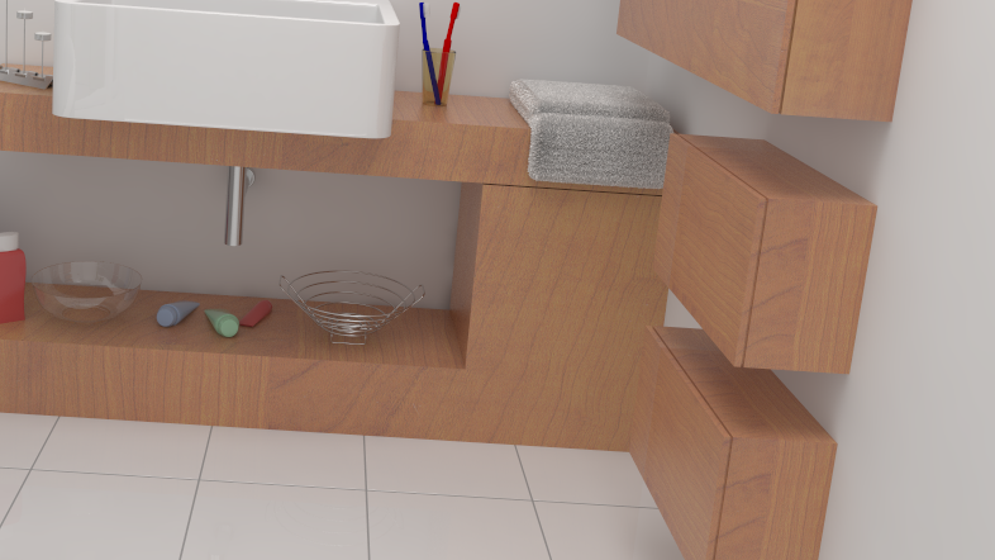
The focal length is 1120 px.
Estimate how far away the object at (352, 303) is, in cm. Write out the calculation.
Edges: (283, 292), (425, 292)
Real size ≈ 32.3 cm
Size in pixels = 425 - 283 = 142 px
Depth = focal length · real size / size in pixels = 1120 · 32.3 / 142 = 254.8 cm
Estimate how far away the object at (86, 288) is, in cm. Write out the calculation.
Edges: (32, 281), (141, 281)
Real size ≈ 25.0 cm
Size in pixels = 141 - 32 = 109 px
Depth = focal length · real size / size in pixels = 1120 · 25.0 / 109 = 256.9 cm
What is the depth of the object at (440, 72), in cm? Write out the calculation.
Edges: (439, 48), (429, 105)
Real size ≈ 13.0 cm
Size in pixels = √((439 - 429)² + (105 - 48)²) = 58 px
Depth = focal length · real size / size in pixels = 1120 · 13.0 / 58 = 251.0 cm
